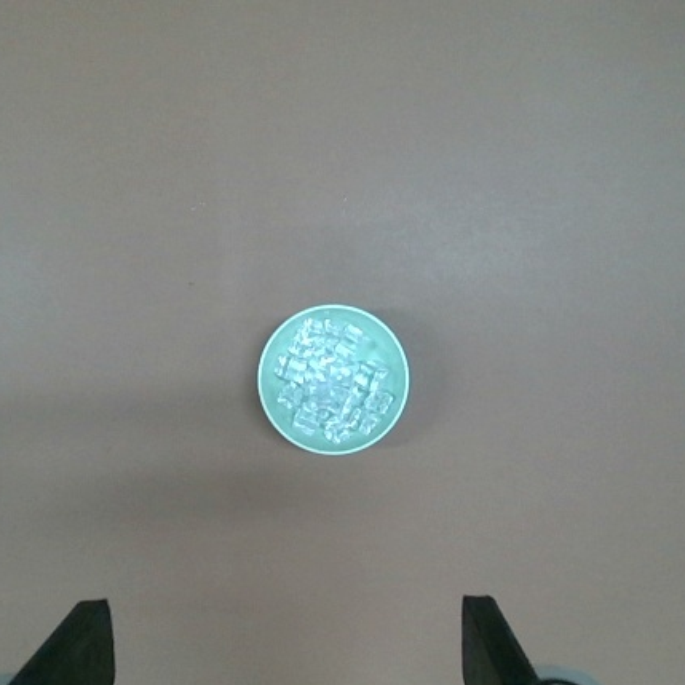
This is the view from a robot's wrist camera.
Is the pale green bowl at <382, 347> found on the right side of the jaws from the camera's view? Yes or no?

Yes.

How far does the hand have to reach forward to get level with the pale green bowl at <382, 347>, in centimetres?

Roughly 42.2 centimetres.

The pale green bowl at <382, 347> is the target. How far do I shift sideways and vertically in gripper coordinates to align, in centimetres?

6.6 centimetres to the right, 4.7 centimetres up.

